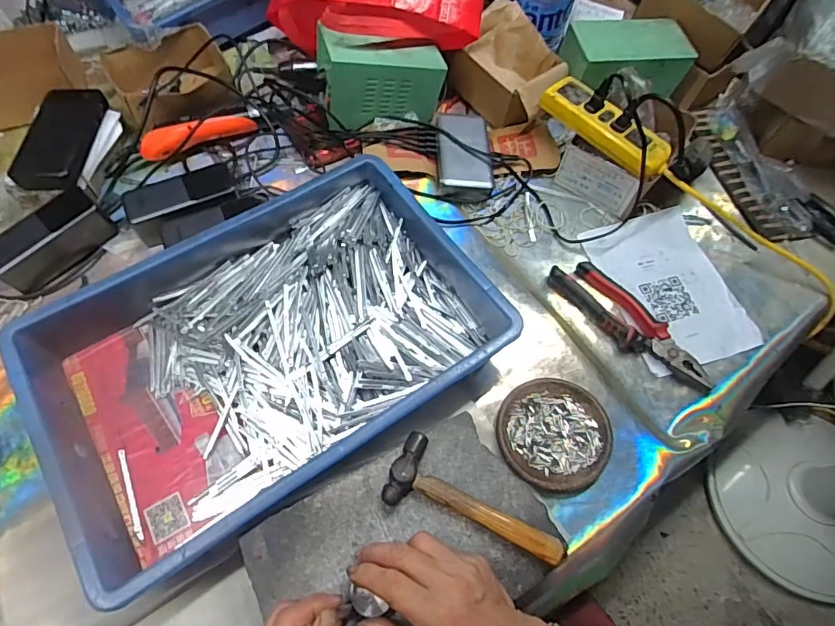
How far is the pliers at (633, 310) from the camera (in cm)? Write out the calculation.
Edges: (555, 265), (703, 394)
True size parallel to the image plane ≈ 23.6 cm
Apparent size = √((703 - 555)² + (394 - 265)²) = 196 px
Focal length ≈ 490 px
Depth = focal length · true size / apparent size = 490 · 23.6 / 196 = 59.0 cm
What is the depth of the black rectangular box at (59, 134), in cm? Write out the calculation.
Edges: (83, 89), (35, 191)
True size parallel to the image plane ≈ 14.4 cm
Apparent size = √((83 - 35)² + (191 - 89)²) = 113 px
Depth = focal length · true size / apparent size = 490 · 14.4 / 113 = 62.4 cm
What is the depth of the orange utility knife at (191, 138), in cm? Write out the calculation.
Edges: (139, 153), (253, 118)
True size parallel to the image plane ≈ 16.6 cm
Apparent size = √((253 - 139)² + (153 - 118)²) = 119 px
Depth = focal length · true size / apparent size = 490 · 16.6 / 119 = 68.4 cm
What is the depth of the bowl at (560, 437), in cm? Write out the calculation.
Edges: (495, 437), (612, 437)
True size parallel to the image plane ≈ 12.4 cm
Apparent size = 612 - 495 = 117 px
Depth = focal length · true size / apparent size = 490 · 12.4 / 117 = 51.9 cm
